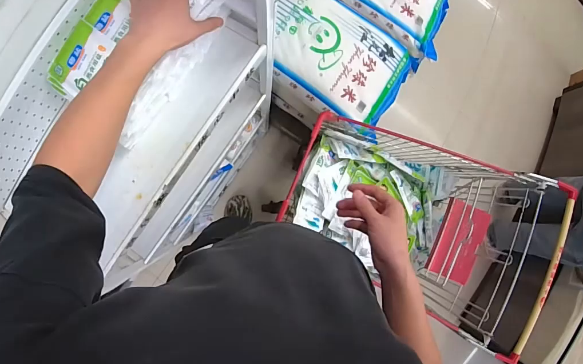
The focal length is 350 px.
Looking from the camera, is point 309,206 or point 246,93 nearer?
point 246,93

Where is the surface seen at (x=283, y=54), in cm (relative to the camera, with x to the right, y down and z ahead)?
(-1.2, -38.2, 102.0)

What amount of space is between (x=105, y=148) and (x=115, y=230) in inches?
10.25

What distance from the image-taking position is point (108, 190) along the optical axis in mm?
582

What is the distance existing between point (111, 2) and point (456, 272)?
43.83 inches

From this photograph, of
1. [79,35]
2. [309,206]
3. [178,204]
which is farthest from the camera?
[309,206]

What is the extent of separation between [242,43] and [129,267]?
60.9 centimetres

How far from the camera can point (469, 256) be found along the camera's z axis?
97.2 centimetres

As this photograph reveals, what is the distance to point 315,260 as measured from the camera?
41.6 cm

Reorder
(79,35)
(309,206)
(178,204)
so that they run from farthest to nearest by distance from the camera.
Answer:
(309,206) → (178,204) → (79,35)

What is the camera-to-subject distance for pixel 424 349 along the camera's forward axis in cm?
44.9

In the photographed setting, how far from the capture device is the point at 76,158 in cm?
34.0

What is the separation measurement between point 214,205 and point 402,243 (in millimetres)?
1131

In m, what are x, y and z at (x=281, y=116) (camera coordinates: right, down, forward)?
(-0.041, -0.280, 1.509)

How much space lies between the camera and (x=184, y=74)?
22.23 inches

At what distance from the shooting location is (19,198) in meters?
0.297

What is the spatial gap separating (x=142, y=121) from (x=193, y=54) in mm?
148

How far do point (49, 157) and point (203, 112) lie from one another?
30.8 cm

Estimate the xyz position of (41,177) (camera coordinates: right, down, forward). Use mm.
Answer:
(-279, -3, 323)

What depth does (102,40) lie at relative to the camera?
1.495ft

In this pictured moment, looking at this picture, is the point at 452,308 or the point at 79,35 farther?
the point at 452,308

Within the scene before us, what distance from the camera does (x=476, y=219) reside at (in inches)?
37.91
